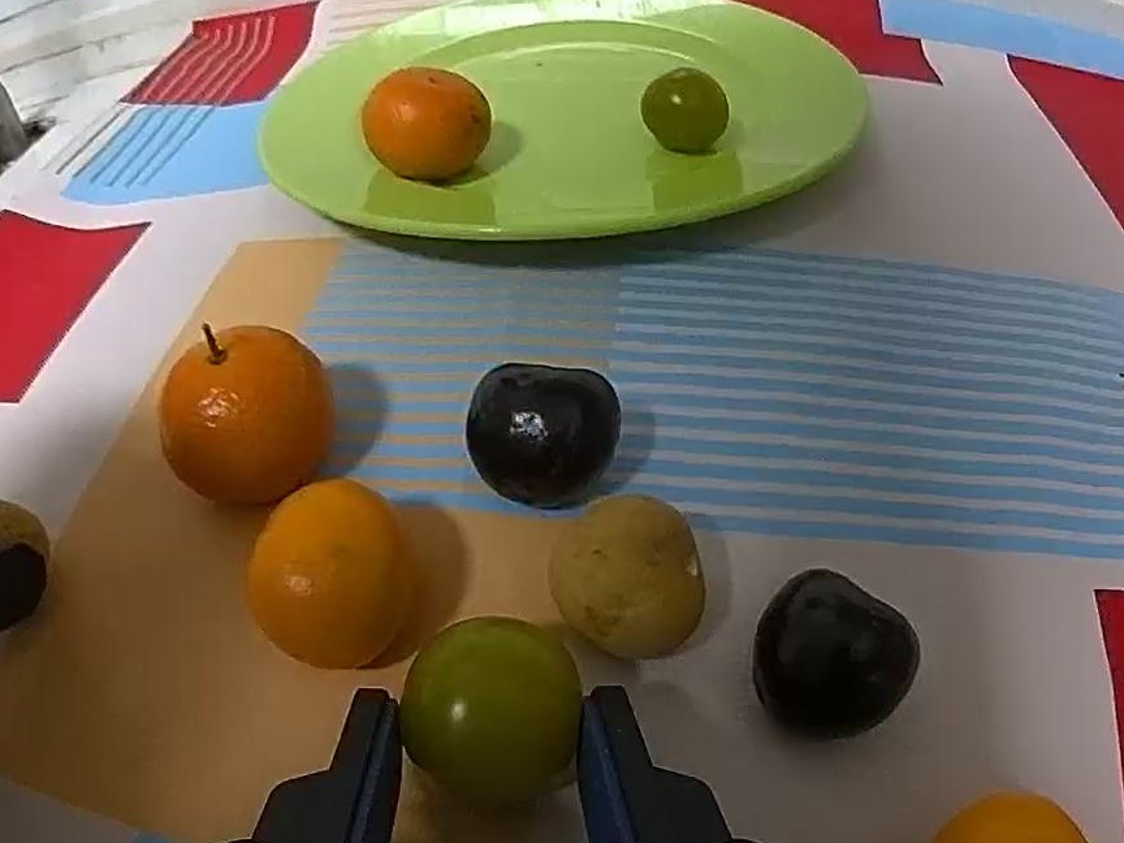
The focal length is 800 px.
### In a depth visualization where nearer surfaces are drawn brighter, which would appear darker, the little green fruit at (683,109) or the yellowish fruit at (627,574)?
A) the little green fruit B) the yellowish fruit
A)

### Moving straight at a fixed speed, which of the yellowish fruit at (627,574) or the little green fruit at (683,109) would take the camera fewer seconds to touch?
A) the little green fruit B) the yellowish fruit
B)

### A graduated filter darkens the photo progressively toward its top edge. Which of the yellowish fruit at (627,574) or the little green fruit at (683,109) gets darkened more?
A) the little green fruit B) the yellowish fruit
A)

